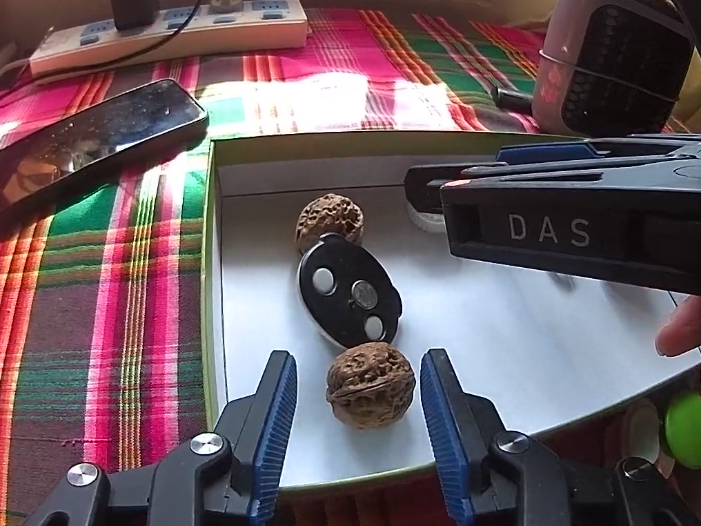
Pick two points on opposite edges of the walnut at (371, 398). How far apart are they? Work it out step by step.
Physical size ≈ 2.7 cm
Opposite edges: (371, 343), (371, 429)
Size in the image = 429 − 343 = 86 px
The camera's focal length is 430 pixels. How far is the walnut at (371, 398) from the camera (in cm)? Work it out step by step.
Depth = focal length × physical size / size in the image = 430 × 2.7 / 86 = 13.5 cm
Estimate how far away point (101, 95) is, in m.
0.266
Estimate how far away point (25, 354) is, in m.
0.135
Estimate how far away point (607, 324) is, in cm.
17.8
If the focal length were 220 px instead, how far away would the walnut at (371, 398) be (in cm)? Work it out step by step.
Depth = focal length × physical size / size in the image = 220 × 2.7 / 86 = 6.9 cm
